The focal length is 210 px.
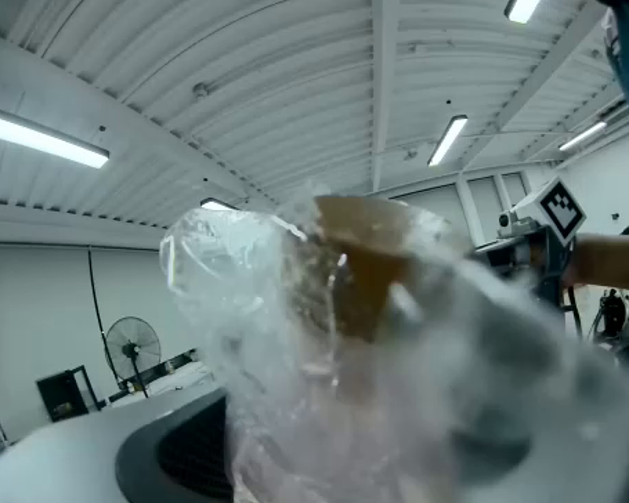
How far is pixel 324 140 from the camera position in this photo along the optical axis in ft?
8.293

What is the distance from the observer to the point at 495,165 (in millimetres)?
3816

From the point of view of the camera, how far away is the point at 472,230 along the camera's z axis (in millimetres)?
3905

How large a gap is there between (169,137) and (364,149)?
2419 millimetres

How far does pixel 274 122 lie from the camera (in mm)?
2035

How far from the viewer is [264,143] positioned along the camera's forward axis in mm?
2317

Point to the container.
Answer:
(329, 376)

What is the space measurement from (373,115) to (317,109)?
642 mm

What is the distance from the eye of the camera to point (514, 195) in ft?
12.449

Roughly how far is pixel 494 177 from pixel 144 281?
24.864 ft

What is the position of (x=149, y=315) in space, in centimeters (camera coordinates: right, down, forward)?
(-278.7, 96.9, 295.4)

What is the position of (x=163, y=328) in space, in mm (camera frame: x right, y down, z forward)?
(-2662, 1235, 3106)

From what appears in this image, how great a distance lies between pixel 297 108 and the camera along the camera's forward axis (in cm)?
191.8

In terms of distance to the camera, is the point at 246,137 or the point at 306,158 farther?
the point at 306,158

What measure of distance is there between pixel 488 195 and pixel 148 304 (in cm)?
728.0

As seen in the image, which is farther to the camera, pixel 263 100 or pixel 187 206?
pixel 187 206

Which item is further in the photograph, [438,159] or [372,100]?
[438,159]

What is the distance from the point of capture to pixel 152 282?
127.22 inches
